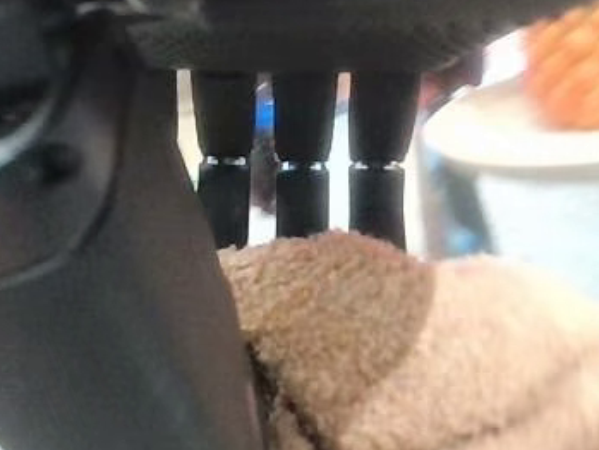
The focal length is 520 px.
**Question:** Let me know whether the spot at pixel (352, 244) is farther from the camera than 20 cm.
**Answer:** nope

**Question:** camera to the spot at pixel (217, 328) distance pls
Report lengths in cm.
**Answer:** The depth is 6.4 cm.

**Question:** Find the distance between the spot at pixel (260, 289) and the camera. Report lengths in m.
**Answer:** Close to 0.082 m.

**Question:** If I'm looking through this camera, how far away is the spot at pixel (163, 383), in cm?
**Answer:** Looks like 5.8 cm.

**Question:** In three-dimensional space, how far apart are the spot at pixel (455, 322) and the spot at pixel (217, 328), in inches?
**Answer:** I get 1.6 in.

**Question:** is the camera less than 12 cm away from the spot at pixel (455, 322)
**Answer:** yep

